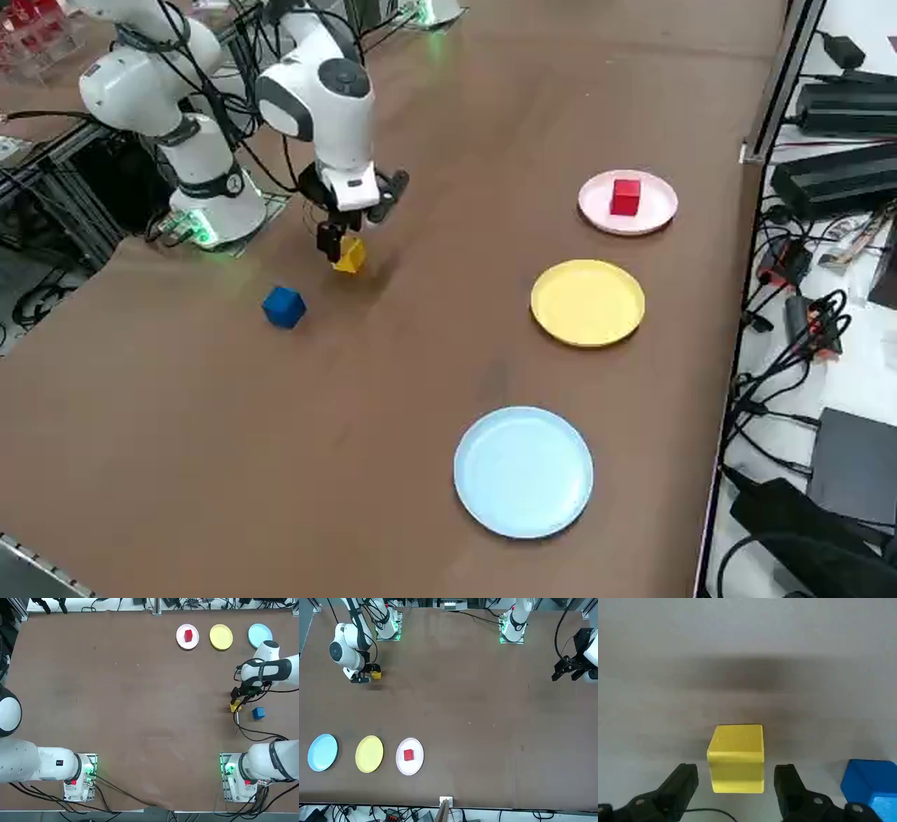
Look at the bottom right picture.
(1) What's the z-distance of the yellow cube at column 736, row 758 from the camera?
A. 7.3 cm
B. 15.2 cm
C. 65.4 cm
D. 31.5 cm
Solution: B
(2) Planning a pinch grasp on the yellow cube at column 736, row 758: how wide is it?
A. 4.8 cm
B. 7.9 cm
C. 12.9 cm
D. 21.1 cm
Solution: A
